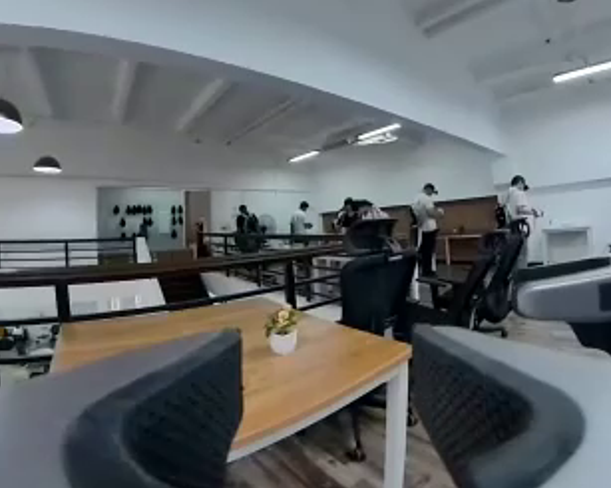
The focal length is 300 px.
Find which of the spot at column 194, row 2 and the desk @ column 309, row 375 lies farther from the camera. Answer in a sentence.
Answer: I'd go with the spot at column 194, row 2.
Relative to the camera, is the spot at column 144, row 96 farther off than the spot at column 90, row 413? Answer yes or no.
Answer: yes
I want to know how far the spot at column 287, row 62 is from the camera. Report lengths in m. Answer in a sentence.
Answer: The spot at column 287, row 62 sits about 1.84m away.
